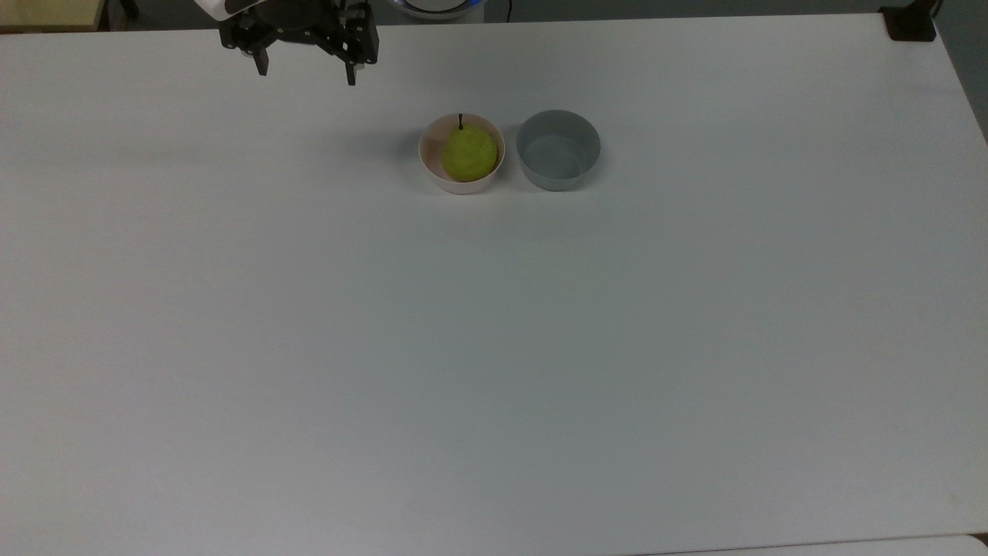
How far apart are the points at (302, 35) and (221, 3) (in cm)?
12.2
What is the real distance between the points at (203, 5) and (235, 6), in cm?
2.4
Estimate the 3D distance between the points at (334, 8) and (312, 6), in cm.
4.7
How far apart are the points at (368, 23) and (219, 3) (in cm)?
16.0
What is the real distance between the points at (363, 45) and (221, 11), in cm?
16.0
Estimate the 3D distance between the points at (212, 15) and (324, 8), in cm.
11.1
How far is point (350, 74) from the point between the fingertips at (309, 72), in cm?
5.2
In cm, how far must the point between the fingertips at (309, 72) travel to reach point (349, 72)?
5.2
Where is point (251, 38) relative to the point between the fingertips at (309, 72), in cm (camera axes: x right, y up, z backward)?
-4.4, 1.9, 5.1
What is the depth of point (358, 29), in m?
0.649
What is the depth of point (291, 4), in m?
0.588
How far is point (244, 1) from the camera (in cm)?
54.9
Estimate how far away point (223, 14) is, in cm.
54.5
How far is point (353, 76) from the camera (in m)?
0.728
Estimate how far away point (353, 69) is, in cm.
71.9
